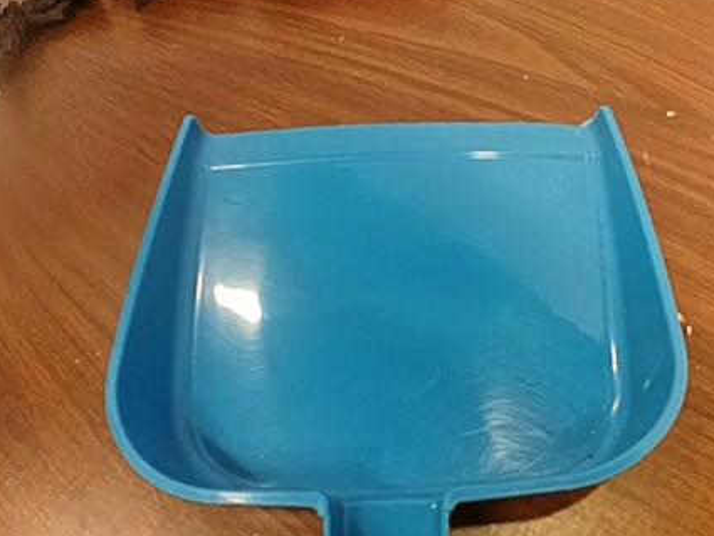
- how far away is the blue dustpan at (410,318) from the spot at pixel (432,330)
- 0.6 cm
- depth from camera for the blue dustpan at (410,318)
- 12.9 cm
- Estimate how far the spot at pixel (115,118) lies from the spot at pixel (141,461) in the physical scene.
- 13.8 cm
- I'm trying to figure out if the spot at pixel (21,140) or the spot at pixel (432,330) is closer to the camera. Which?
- The spot at pixel (432,330)
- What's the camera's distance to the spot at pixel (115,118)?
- 19.0 cm
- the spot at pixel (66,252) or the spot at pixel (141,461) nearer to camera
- The spot at pixel (141,461)
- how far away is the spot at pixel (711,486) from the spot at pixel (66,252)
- 18.2 cm
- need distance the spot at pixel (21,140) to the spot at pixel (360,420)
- 17.5 cm
